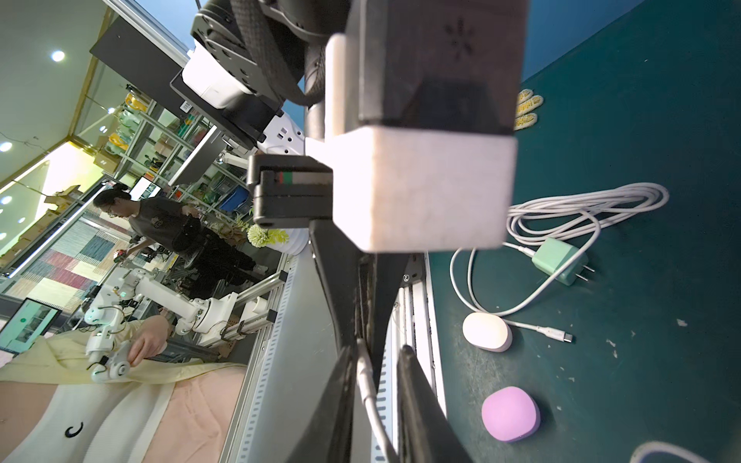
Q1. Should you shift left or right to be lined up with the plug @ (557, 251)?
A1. Right.

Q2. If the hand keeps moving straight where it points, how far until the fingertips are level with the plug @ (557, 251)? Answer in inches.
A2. Around 8.7 inches.

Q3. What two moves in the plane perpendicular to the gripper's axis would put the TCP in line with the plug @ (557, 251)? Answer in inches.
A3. Right 9.1 inches, then down 3.9 inches.

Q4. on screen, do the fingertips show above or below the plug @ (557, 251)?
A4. Below.

